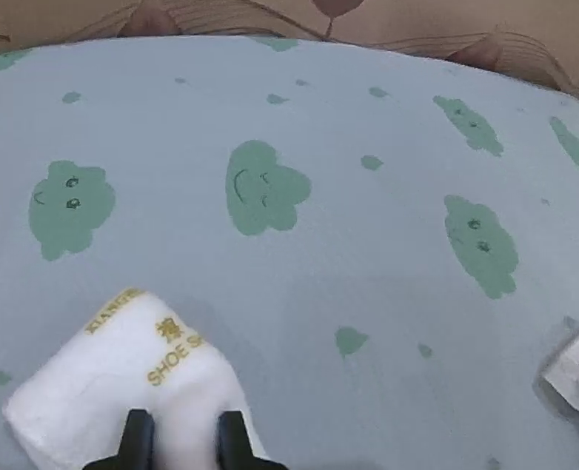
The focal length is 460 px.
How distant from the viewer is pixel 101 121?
24.8 cm

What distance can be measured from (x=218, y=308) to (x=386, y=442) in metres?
0.085

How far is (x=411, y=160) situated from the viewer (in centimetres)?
27.1

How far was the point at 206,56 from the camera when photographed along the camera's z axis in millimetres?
307

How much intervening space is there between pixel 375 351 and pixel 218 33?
0.275m

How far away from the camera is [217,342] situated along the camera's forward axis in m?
0.170

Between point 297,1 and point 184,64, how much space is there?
110mm

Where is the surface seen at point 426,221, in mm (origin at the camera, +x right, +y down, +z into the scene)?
(74, -9, 238)

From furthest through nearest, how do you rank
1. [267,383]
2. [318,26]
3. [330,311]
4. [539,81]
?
[539,81] > [318,26] > [330,311] > [267,383]

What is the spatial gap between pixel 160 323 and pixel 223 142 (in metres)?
0.145

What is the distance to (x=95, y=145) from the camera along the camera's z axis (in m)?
0.234

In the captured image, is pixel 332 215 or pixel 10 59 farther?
pixel 10 59

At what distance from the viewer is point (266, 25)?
1.124 feet

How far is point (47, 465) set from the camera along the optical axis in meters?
0.106

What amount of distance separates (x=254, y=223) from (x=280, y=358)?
0.229 feet

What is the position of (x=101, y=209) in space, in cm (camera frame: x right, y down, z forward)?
(-8.9, -1.4, 20.4)

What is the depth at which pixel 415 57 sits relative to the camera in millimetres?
368

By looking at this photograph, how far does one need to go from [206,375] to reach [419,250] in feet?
0.450

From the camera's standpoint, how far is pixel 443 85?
0.347 m

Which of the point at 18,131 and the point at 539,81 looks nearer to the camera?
the point at 18,131

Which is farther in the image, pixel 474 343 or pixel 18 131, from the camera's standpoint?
pixel 18 131

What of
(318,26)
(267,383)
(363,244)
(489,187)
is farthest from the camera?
(318,26)

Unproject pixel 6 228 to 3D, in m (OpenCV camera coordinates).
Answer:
(-0.133, -0.007, 0.187)
